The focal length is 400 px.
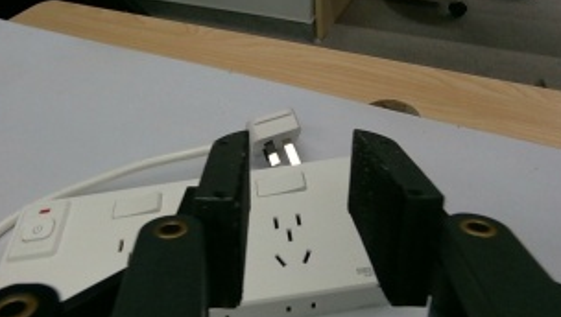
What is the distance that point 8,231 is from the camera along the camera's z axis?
266 mm

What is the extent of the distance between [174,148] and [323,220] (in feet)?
0.47

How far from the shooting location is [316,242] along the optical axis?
21.5 centimetres

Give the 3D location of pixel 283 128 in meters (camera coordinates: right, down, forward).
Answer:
(0.002, -0.021, 0.269)

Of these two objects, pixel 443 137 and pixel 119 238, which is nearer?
pixel 119 238

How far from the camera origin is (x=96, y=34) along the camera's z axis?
496 millimetres

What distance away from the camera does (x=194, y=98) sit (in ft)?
1.15

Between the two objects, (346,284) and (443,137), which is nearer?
(346,284)

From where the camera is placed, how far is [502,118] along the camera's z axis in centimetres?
33.3

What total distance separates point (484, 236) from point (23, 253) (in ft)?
0.79

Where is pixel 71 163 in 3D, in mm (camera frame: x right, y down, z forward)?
(-163, 4, 307)

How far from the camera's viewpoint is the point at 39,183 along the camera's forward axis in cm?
29.6

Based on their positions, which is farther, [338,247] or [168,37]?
[168,37]

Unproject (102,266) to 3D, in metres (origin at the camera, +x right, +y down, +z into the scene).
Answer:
(-0.096, 0.058, 0.215)

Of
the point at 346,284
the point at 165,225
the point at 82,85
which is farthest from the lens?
the point at 82,85

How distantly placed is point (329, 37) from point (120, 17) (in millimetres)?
1130

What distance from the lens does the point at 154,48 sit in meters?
0.46

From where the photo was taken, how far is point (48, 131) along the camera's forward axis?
337 millimetres

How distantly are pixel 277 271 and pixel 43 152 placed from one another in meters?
0.23

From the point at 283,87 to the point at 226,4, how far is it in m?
1.38

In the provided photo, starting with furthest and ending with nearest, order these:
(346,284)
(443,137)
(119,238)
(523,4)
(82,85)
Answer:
(523,4), (82,85), (443,137), (119,238), (346,284)

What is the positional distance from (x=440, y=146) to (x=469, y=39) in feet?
4.48

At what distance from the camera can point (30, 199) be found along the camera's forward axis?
0.28 meters
